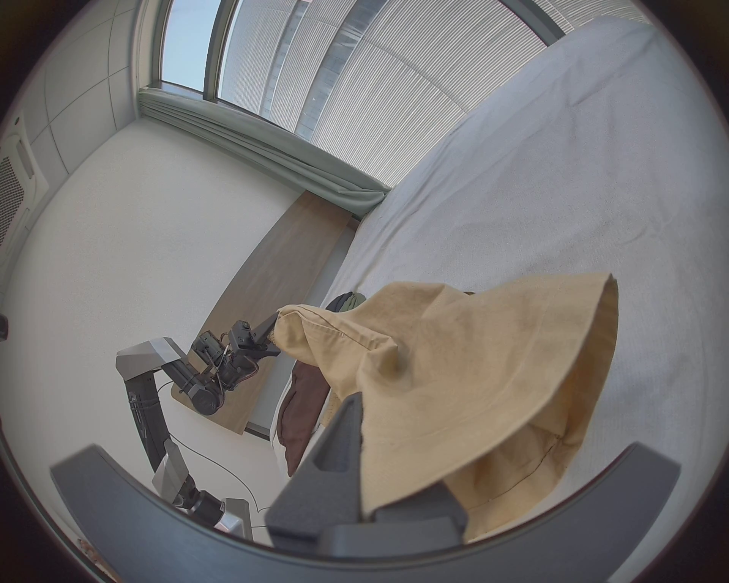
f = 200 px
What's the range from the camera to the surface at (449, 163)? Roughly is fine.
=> 518 mm.
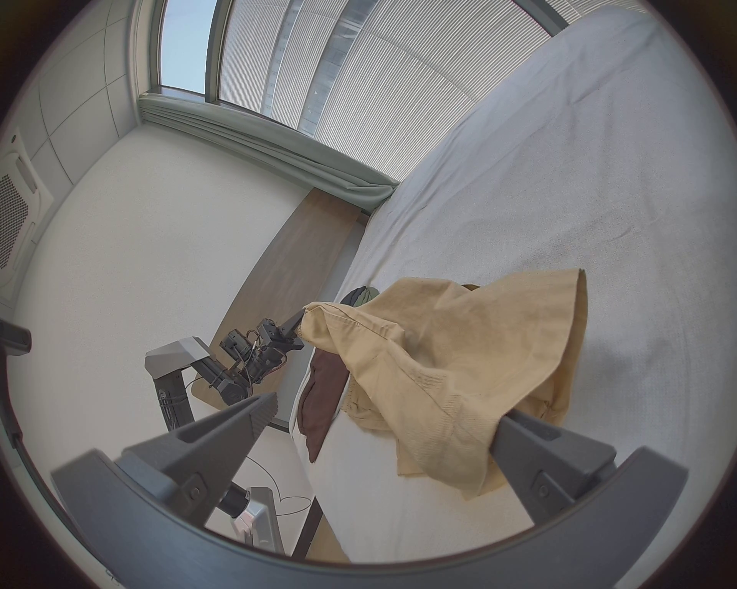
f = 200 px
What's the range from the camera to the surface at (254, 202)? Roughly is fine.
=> 1131 mm.
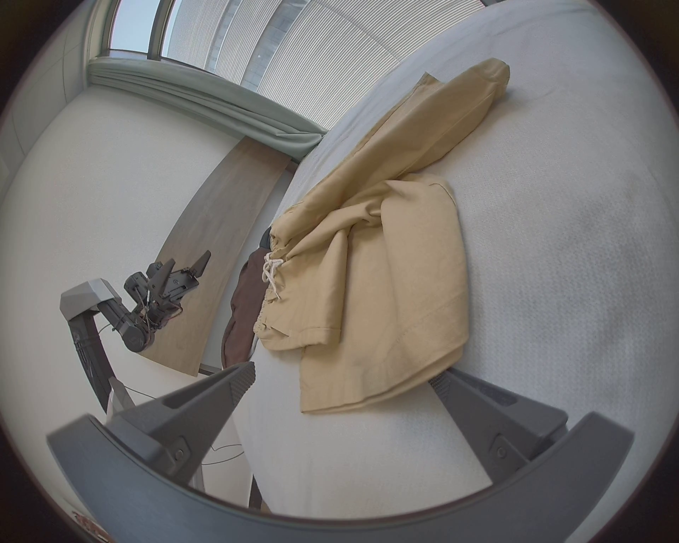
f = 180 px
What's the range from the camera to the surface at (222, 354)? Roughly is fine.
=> 475 mm.
